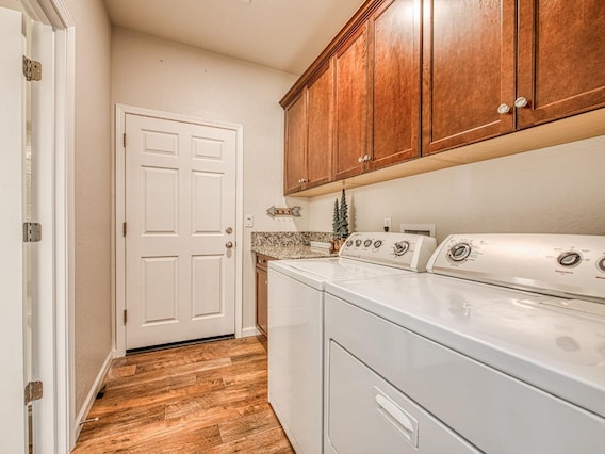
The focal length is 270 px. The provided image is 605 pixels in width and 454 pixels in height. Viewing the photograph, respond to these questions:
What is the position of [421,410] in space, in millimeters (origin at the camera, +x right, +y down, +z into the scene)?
(271, 421, 631)

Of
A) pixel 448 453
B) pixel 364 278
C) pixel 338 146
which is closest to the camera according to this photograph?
pixel 448 453

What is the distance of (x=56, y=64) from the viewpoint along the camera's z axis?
1.26 metres

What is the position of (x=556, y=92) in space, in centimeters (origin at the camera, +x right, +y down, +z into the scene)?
(75, -40, 82)

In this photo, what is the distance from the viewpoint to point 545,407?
42cm

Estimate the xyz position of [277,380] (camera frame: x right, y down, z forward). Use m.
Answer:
(-0.14, 0.83, 1.47)

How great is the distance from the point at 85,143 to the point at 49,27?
55 cm

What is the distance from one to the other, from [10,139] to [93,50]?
2.97 feet

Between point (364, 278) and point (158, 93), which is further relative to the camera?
point (158, 93)

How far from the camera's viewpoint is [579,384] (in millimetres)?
387

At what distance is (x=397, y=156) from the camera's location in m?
1.38

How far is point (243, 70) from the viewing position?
8.68ft

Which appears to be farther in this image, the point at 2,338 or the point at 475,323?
the point at 2,338

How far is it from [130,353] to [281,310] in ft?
5.65

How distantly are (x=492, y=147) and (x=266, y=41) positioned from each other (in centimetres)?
207

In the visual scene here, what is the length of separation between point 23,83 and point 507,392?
6.33 feet

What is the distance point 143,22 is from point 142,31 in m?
0.13

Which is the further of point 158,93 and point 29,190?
point 158,93

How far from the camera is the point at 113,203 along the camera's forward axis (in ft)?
7.21

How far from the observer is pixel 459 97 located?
1092 millimetres

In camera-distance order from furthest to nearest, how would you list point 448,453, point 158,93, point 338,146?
point 158,93 > point 338,146 > point 448,453

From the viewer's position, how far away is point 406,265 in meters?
1.32

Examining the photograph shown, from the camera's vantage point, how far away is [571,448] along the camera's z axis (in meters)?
0.40
